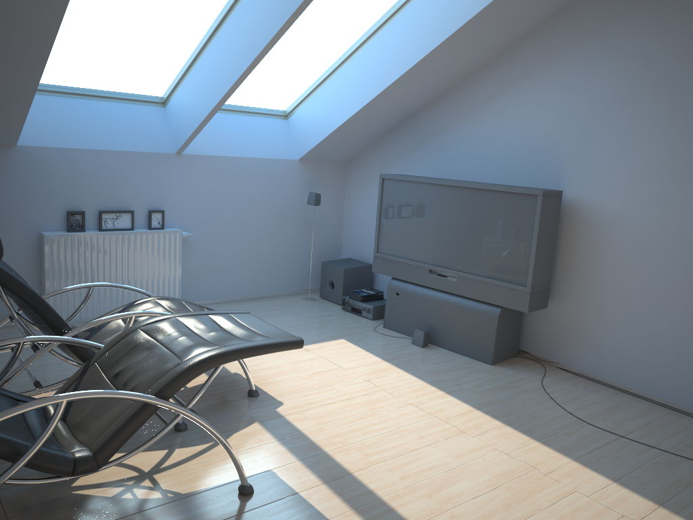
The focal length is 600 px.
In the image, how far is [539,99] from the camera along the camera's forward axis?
4932mm

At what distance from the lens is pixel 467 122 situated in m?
5.53

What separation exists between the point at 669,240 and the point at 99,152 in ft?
15.0

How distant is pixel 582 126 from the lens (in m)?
4.65

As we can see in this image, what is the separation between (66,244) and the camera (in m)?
5.06

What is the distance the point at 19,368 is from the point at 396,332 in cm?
333

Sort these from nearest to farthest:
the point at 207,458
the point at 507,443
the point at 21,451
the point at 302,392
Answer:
1. the point at 21,451
2. the point at 207,458
3. the point at 507,443
4. the point at 302,392

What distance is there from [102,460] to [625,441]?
9.85 feet

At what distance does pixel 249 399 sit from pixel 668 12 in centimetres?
386

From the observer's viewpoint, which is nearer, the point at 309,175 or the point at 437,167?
the point at 437,167

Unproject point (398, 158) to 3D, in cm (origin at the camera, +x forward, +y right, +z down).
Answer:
(626, 54, -106)

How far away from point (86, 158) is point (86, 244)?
74 centimetres

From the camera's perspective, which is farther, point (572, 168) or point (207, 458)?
point (572, 168)

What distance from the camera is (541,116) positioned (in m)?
4.92

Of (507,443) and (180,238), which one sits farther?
(180,238)

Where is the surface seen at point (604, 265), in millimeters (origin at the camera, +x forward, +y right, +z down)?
(4580, 1965, 39)

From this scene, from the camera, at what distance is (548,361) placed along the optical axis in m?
5.01

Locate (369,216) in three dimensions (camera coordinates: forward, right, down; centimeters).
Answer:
(668, 25, -49)

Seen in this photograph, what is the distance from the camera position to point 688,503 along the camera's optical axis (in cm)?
305

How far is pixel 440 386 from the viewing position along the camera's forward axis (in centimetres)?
436

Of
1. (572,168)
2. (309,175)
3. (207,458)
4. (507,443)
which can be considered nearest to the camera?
(207,458)

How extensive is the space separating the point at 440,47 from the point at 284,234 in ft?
8.67

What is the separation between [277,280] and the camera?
6.62 meters
